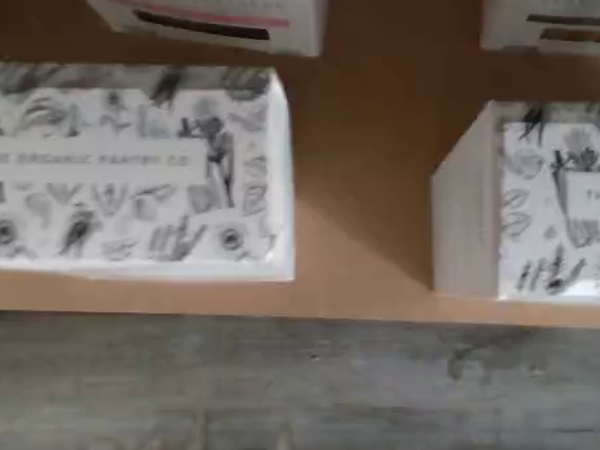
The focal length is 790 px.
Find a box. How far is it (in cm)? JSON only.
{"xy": [78, 170], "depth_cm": 25.2}
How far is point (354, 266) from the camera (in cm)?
43.0
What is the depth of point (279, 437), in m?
0.479
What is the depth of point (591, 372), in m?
0.488
